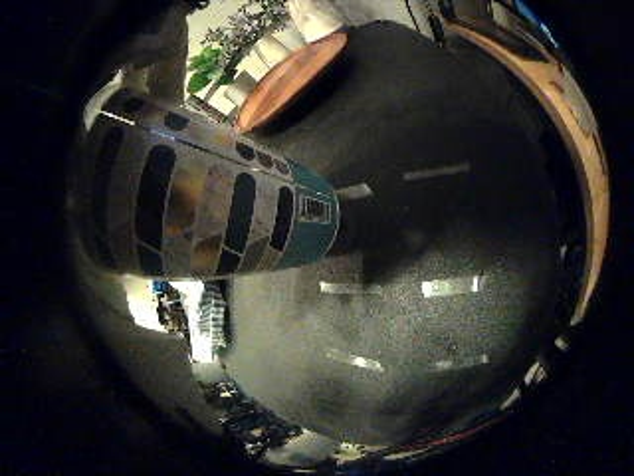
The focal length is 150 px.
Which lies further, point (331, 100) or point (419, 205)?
point (331, 100)

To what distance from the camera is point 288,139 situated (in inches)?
7.45

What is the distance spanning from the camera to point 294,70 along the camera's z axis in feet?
0.631

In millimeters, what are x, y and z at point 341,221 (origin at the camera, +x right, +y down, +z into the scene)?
(3, 15, 118)

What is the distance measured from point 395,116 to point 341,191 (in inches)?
3.46

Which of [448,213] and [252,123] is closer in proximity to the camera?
[448,213]

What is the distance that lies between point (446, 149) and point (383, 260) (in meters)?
0.096

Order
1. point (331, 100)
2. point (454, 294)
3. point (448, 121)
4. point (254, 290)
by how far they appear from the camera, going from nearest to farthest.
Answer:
point (454, 294)
point (448, 121)
point (254, 290)
point (331, 100)

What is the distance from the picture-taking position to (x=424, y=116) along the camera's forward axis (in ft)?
0.356

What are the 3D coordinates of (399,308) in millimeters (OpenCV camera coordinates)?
(41, 71, 81)

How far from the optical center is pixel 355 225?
112 millimetres

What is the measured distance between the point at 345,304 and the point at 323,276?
0.028 m

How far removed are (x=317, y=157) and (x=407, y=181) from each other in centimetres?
9.2

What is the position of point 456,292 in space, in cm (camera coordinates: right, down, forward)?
(7.5, 5.7, 6.7)

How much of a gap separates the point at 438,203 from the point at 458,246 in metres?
0.032

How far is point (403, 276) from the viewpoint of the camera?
8.7 centimetres

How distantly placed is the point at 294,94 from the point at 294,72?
10.0 cm

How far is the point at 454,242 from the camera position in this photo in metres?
0.077

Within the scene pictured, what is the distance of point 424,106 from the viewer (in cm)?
11.1

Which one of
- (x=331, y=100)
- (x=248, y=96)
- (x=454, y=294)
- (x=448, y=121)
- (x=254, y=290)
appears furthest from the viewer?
(x=248, y=96)

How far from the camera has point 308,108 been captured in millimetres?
192

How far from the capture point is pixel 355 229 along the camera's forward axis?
11.2 centimetres

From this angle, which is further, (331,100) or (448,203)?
(331,100)
